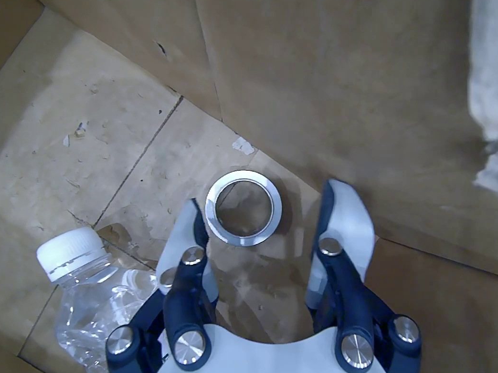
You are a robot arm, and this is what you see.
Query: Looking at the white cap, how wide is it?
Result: 2.0 cm
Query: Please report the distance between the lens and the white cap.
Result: 12.1 cm
